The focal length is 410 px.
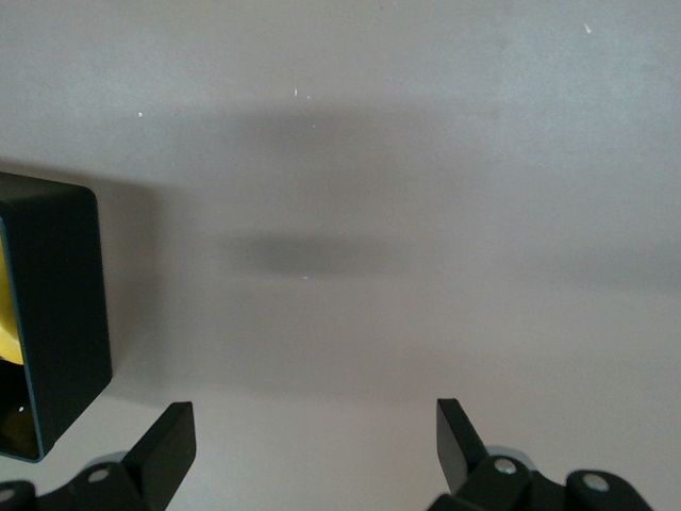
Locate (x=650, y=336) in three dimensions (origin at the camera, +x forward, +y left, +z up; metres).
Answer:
(0.333, -0.251, -0.065)

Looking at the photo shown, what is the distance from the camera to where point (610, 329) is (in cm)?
33.7

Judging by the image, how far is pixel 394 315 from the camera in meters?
0.370

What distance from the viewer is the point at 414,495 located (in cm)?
43.6

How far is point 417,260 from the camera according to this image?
0.348 meters

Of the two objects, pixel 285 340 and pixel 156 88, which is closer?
pixel 156 88

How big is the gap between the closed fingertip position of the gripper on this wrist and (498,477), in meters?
0.081

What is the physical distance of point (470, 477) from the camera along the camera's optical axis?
0.101 meters

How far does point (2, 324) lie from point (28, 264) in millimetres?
141

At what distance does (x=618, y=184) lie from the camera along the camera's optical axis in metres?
0.299

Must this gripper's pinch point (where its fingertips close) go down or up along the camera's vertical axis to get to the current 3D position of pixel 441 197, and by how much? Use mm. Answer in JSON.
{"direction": "up", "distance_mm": 107}

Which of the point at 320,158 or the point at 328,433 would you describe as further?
the point at 328,433

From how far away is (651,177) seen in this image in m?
0.294

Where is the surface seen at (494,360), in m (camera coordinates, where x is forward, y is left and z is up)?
(0.366, -0.135, -0.092)

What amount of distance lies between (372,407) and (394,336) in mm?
84

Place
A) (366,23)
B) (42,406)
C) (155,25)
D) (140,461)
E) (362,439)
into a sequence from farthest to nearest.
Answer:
(362,439)
(42,406)
(155,25)
(366,23)
(140,461)

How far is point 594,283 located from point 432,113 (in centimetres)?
18.7

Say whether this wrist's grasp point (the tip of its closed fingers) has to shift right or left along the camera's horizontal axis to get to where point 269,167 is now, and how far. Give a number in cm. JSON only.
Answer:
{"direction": "left", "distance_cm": 5.1}

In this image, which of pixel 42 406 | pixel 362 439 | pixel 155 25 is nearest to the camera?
pixel 155 25

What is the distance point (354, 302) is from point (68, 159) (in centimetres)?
29.6

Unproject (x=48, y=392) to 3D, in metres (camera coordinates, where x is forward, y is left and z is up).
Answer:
(0.356, 0.258, -0.118)

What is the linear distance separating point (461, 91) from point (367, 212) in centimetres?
11.5

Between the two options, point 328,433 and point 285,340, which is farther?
point 328,433

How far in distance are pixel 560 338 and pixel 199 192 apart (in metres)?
0.337

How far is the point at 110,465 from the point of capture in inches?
4.24

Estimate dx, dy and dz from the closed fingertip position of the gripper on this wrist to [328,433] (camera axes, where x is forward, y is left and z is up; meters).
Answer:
(0.267, 0.005, -0.125)

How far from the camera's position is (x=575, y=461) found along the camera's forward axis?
38.6 centimetres
